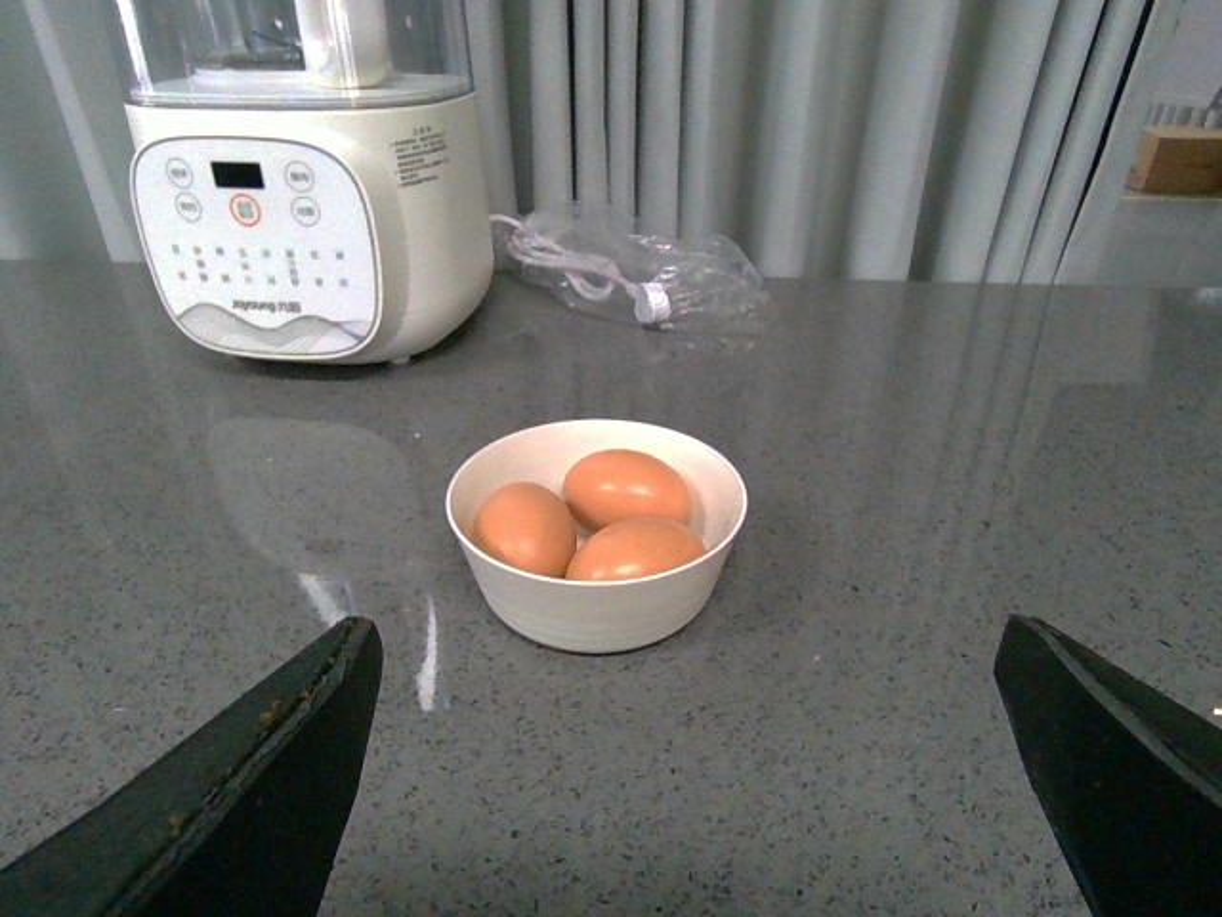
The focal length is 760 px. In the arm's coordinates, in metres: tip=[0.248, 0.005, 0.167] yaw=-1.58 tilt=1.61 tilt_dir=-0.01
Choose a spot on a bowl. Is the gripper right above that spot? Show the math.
Bowl: at (596, 602)
Where the gripper would land: below the picture
Gap right in the picture ≈ -0.016 m
Gap up in the picture ≈ 0.132 m
Picture right, in the arm's axes = (cos(yaw), sin(yaw)) = (cos(-1.58), sin(-1.58)) = (-0.009, -1.000)
Picture up, in the arm's axes = (-sin(yaw), cos(yaw)) = (1.000, -0.009)
Move = gap right × picture right + gap up × picture up = -0.016 × (-0.009, -1.000) + 0.132 × (1.000, -0.009) = (0.132, 0.015) m
Goal = tip + move = (0.248, 0.005) + (0.132, 0.015) = (0.380, 0.020) m
Distance to move = √(0.132² + 0.015²) = 0.133 m
Lined up (within 0.02 m)? 0.133 ≥ 0.02, so no
